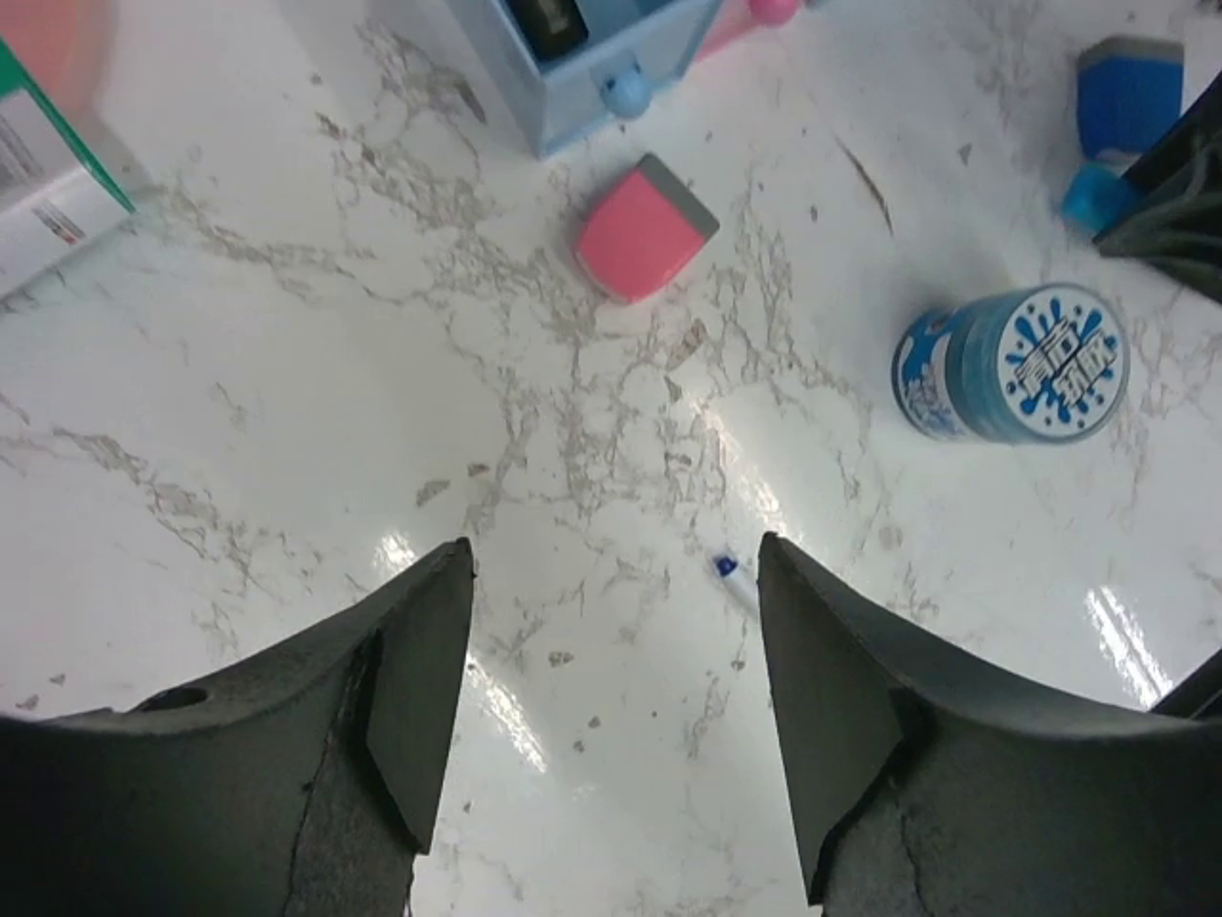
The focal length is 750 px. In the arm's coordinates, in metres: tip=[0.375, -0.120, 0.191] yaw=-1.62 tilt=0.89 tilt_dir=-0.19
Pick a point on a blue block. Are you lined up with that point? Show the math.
Blue block: at (1131, 77)
Spot straight below the gripper: (550, 503)
Offset right in the image ≈ 0.271 m
Offset up in the image ≈ 0.198 m
Image right, in the arm's axes = (cos(yaw), sin(yaw)) = (cos(-1.62), sin(-1.62)) = (-0.049, -0.999)
Image up, in the arm's axes = (-sin(yaw), cos(yaw)) = (0.999, -0.049)
Move = offset right × image right + offset up × image up = 0.271 × (-0.049, -0.999) + 0.198 × (0.999, -0.049) = (0.185, -0.280) m
Target = tip + move = (0.375, -0.120) + (0.185, -0.280) = (0.560, -0.400) m
Distance to move = √(0.185² + (-0.280)²) = 0.336 m
Lined up (within 0.02 m)? 0.336 ≥ 0.02, so no
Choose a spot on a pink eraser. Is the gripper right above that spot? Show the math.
Pink eraser: at (652, 224)
Spot straight below the gripper: (550, 503)
Offset right in the image ≈ 0.039 m
Offset up in the image ≈ 0.115 m
Image right, in the arm's axes = (cos(yaw), sin(yaw)) = (cos(-1.62), sin(-1.62)) = (-0.049, -0.999)
Image up, in the arm's axes = (-sin(yaw), cos(yaw)) = (0.999, -0.049)
Move = offset right × image right + offset up × image up = 0.039 × (-0.049, -0.999) + 0.115 × (0.999, -0.049) = (0.113, -0.045) m
Target = tip + move = (0.375, -0.120) + (0.113, -0.045) = (0.488, -0.165) m
Distance to move = √(0.113² + (-0.045)²) = 0.122 m
Lined up (within 0.02 m)? 0.122 ≥ 0.02, so no
